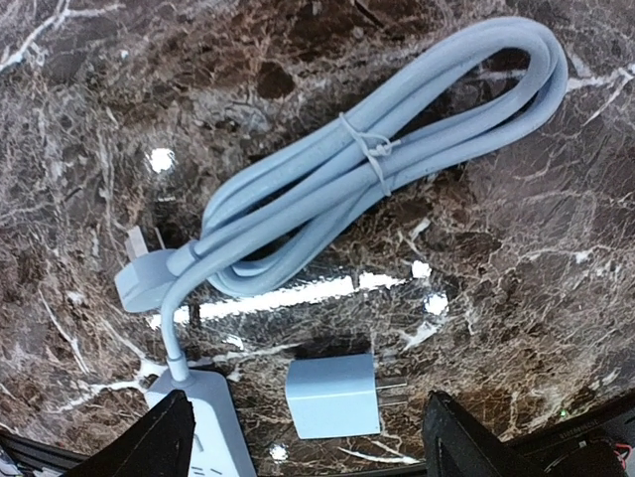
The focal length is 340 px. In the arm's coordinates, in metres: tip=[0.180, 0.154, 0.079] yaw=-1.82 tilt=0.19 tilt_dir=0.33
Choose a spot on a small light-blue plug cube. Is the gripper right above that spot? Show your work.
Small light-blue plug cube: pixel (332, 396)
Where the gripper would land: (324, 307)
Gap right in the image ≈ 0.006 m
Gap up in the image ≈ -0.032 m
Image right, in the arm's axes = (cos(yaw), sin(yaw)) = (cos(-1.82), sin(-1.82)) = (-0.247, -0.969)
Image up, in the arm's axes = (-sin(yaw), cos(yaw)) = (0.969, -0.247)
Move = gap right × image right + gap up × image up = 0.006 × (-0.247, -0.969) + (-0.032) × (0.969, -0.247) = (-0.032, 0.002) m
Target = tip + move = (0.180, 0.154) + (-0.032, 0.002) = (0.148, 0.156) m
Distance to move = √((-0.032)² + 0.002²) = 0.032 m
Lined up (within 0.02 m)? 0.032 ≥ 0.02, so no
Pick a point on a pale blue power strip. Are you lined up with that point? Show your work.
Pale blue power strip: pixel (203, 427)
Where the gripper would land: (324, 307)
Gap right in the image ≈ -0.063 m
Gap up in the image ≈ -0.068 m
Image right, in the arm's axes = (cos(yaw), sin(yaw)) = (cos(-1.82), sin(-1.82)) = (-0.247, -0.969)
Image up, in the arm's axes = (-sin(yaw), cos(yaw)) = (0.969, -0.247)
Move = gap right × image right + gap up × image up = -0.063 × (-0.247, -0.969) + (-0.068) × (0.969, -0.247) = (-0.050, 0.078) m
Target = tip + move = (0.180, 0.154) + (-0.050, 0.078) = (0.130, 0.232) m
Distance to move = √((-0.050)² + 0.078²) = 0.093 m
Lined up (within 0.02 m)? 0.093 ≥ 0.02, so no
